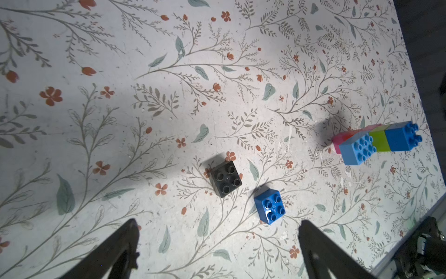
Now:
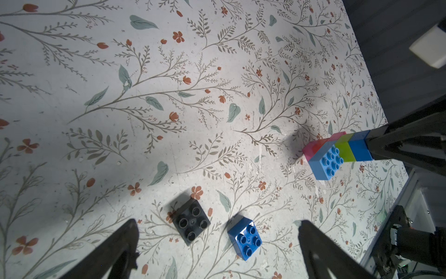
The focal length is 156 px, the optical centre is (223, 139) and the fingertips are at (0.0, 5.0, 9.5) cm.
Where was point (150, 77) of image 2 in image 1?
[200, 49]
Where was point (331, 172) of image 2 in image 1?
[362, 157]
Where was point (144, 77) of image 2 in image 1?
[195, 49]
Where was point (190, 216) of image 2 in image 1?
[225, 173]
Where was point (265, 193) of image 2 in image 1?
[291, 171]
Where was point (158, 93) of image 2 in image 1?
[205, 64]
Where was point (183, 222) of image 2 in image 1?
[220, 176]
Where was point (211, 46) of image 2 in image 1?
[254, 28]
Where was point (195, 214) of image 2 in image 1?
[230, 172]
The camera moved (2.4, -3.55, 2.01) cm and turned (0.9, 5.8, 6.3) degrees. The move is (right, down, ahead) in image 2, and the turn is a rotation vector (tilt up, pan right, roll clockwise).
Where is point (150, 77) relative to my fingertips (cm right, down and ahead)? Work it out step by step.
Match in image 1: (200, 49)
Lens distortion: small
With the camera's turn undone = (200, 49) rotated by (-0.9, -5.8, -6.3) degrees = (174, 54)
Shift in x = 174 − 150 = 24 px
Pixels from centre = 174 − 223 = -49 px
Depth = (focal length × move right − pixels from centre × move ahead) ÷ shift = (156 × 2.4 − (-49) × 2.01) ÷ 24 = (374.4 − (-98.49)) ÷ 24 = 472.89 ÷ 24 = 19.7 cm
Right of the camera ≈ -9.2 cm
Down from the camera ≈ -7.4 cm
Offset = (right, down, depth) − fingertips = (-9.2, -7.4, 19.7) − (0.0, 5.0, 9.5) = (-9.2, -12.4, 10.2) cm
Between the fingers? no
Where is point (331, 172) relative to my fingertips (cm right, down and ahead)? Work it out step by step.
Match in image 1: (362, 157)
Lens distortion: small
With the camera's turn undone = (362, 157) rotated by (-0.9, -5.8, -6.3) degrees = (337, 145)
Shift in y = 145 − 172 = -27 px
Pixels from centre = 145 − 139 = 6 px
Depth = (focal length × move down − pixels from centre × move ahead) ÷ shift = (156 × (-3.55) − 6 × 2.01) ÷ (-27) = (-553.8 − 12.06) ÷ (-27) = -565.86 ÷ (-27) = 21.0 cm
Right of the camera ≈ 14.5 cm
Down from the camera ≈ 4.1 cm
Offset = (right, down, depth) − fingertips = (14.5, 4.1, 21.0) − (0.0, 5.0, 9.5) = (14.5, -0.9, 11.5) cm
Between the fingers? no
